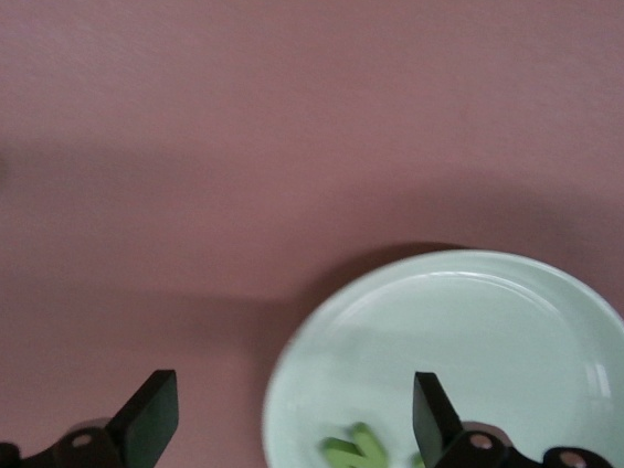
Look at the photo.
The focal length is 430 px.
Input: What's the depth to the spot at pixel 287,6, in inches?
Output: About 7.9 inches.
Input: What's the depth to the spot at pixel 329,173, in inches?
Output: About 8.6 inches.
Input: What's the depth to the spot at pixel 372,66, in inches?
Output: About 8.1 inches.
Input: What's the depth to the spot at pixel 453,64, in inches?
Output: About 8.0 inches.
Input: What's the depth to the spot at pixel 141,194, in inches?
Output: About 8.8 inches.
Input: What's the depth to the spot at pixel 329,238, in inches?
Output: About 8.9 inches.
